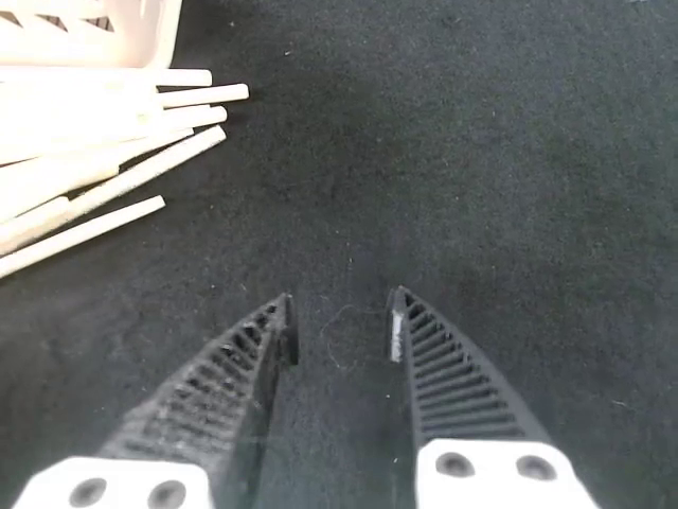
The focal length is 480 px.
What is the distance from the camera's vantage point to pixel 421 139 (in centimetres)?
20.2

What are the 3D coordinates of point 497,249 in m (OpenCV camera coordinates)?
(0.064, 0.001, 0.190)

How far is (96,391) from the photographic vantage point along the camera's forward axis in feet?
0.545

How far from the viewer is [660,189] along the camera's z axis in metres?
0.200

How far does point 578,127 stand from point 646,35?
0.064m

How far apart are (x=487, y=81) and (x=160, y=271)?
159 millimetres

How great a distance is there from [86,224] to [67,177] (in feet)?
0.064

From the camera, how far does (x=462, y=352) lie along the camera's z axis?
4.42 inches

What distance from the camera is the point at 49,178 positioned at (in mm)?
181

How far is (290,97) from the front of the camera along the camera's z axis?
0.673ft

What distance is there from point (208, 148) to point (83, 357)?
9.1 centimetres

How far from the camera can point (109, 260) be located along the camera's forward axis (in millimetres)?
180

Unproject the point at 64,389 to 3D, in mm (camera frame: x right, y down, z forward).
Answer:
(-93, 49, 166)

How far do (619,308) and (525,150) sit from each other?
72 mm

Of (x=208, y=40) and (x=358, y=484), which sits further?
(x=208, y=40)

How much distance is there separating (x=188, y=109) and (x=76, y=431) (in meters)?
0.125

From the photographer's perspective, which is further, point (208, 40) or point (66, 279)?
point (208, 40)

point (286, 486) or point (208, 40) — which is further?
point (208, 40)

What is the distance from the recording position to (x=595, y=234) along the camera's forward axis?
193mm

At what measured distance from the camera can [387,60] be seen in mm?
213

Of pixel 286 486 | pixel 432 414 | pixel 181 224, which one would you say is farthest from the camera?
pixel 181 224

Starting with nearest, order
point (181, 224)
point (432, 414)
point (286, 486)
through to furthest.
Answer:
point (432, 414)
point (286, 486)
point (181, 224)

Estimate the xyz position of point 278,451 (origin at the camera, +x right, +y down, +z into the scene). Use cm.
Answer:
(-1.9, 6.9, 16.3)
